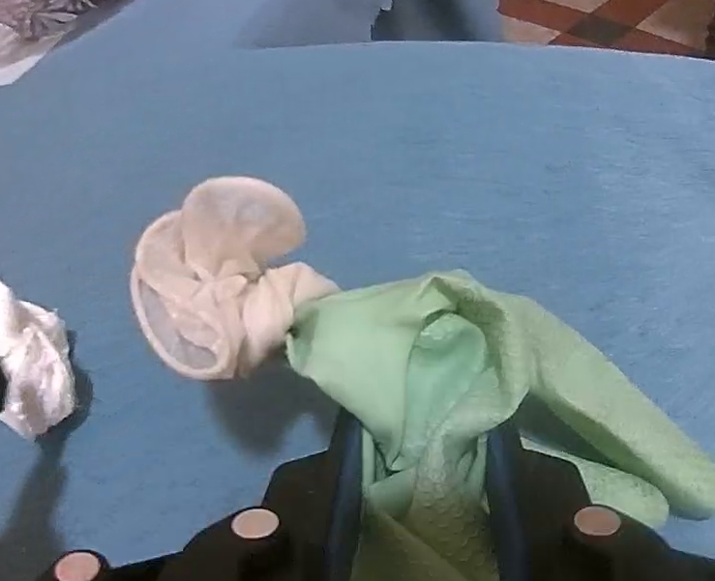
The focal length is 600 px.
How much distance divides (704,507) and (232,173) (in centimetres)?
20.4

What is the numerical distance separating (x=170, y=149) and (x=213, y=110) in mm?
27

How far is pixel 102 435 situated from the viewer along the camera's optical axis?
17.9 cm

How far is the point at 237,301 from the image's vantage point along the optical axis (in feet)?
0.392

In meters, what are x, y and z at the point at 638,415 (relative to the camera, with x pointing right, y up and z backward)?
(0.058, -0.027, -0.112)

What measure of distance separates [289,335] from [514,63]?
0.542ft

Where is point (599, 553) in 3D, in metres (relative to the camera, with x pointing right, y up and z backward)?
(0.031, -0.035, -0.068)

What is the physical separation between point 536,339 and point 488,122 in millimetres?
122

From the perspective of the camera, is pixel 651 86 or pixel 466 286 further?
pixel 651 86

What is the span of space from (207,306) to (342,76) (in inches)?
6.40

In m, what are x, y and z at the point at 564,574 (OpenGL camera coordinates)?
(0.026, -0.038, -0.068)

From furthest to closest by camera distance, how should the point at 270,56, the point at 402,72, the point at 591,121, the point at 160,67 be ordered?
the point at 160,67 > the point at 270,56 > the point at 402,72 > the point at 591,121

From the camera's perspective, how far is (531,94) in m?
0.214

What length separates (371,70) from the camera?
9.66 inches

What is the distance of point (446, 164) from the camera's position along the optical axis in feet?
0.677

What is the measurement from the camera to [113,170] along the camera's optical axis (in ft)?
0.880

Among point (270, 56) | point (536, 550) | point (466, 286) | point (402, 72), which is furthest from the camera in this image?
point (270, 56)

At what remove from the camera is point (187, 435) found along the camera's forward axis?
172mm

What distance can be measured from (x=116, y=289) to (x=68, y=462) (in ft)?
0.233

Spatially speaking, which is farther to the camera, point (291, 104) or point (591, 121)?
point (291, 104)

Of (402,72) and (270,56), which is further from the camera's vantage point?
(270,56)

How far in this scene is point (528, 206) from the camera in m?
0.188

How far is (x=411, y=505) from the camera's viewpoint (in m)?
0.103
